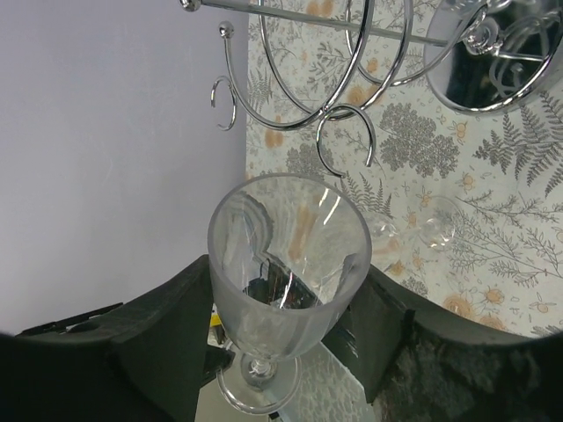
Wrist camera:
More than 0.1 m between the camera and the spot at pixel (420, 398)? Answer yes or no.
no
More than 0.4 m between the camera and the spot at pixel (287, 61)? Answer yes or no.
yes
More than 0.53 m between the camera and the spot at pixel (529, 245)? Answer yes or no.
no
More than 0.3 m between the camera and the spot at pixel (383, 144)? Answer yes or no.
yes
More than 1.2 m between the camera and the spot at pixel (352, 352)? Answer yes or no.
no
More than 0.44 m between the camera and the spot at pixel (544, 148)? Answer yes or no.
no
